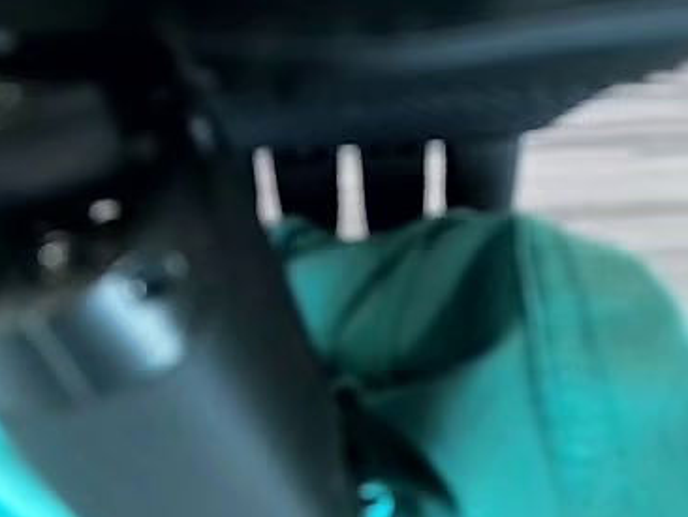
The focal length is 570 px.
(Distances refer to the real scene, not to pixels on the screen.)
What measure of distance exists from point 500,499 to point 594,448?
1.7 cm

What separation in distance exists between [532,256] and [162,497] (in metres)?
0.066

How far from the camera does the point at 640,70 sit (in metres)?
0.059

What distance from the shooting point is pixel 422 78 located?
6.0cm

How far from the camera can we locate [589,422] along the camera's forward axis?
8.8 centimetres

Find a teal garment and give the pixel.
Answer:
[613, 390]

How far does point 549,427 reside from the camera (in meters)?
0.089

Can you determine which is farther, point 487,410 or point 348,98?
point 487,410

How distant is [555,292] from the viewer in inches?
3.65

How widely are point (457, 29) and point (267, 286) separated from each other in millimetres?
36

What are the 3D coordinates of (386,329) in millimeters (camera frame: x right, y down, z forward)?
(8, 13, 102)

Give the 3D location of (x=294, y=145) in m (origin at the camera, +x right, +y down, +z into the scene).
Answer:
(-0.007, -0.015, 0.076)

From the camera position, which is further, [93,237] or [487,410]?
[487,410]

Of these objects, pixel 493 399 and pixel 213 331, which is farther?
pixel 493 399

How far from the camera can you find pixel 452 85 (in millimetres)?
62

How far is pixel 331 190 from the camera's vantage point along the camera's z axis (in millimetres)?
139

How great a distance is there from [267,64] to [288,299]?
29mm

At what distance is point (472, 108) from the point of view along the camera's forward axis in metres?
0.067
